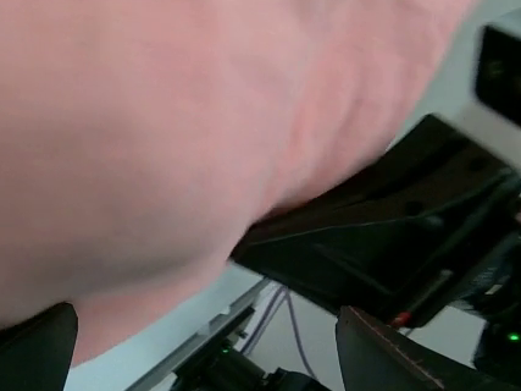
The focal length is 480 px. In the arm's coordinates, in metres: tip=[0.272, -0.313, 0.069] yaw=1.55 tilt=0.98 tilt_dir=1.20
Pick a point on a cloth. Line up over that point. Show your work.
Cloth: at (73, 133)
Going straight down, the gripper lands at: (148, 276)
Offset right in the picture: about 0.004 m
Offset up in the picture: about 0.060 m
Picture right, in the arm's axes = (cos(yaw), sin(yaw)) = (cos(1.55), sin(1.55)) = (0.021, 1.000)
Picture up, in the arm's axes = (-sin(yaw), cos(yaw)) = (-1.000, 0.021)
Move = offset right * picture right + offset up * picture up = 0.004 * (0.021, 1.000) + 0.060 * (-1.000, 0.021) = (-0.060, 0.005) m
New position = tip + move = (0.272, -0.313) + (-0.060, 0.005) = (0.212, -0.308) m
Length of the move = sqrt((-0.060)^2 + 0.005^2) = 0.060 m
Lined up before the move (within 0.02 m)? 0.060 >= 0.02, so no
